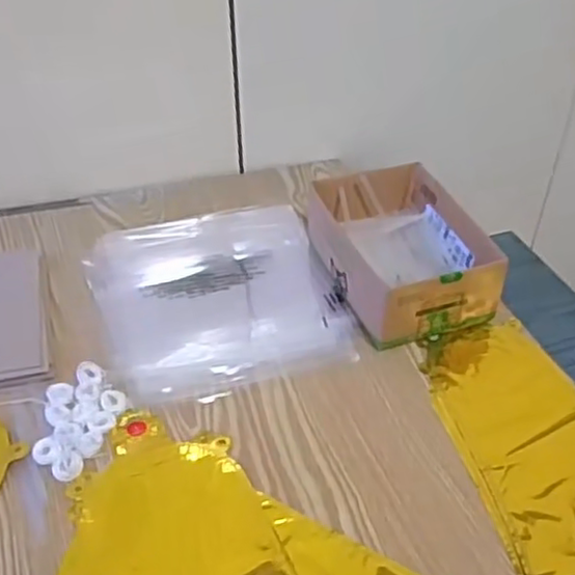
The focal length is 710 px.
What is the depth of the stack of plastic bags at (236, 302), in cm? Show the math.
Edge pixels: (102, 329), (325, 274)
Real size ≈ 22.4 cm
Size in pixels = √((325 − 102)² + (329 − 274)²) = 230 px
Distance from the camera = focal length × real size ÷ size in pixels = 710 × 22.4 ÷ 230 = 69.1 cm
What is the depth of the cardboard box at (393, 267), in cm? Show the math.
Edge pixels: (316, 253), (504, 254)
Real size ≈ 17.9 cm
Size in pixels = √((504 − 316)² + (254 − 253)²) = 188 px
Distance from the camera = focal length × real size ÷ size in pixels = 710 × 17.9 ÷ 188 = 67.6 cm
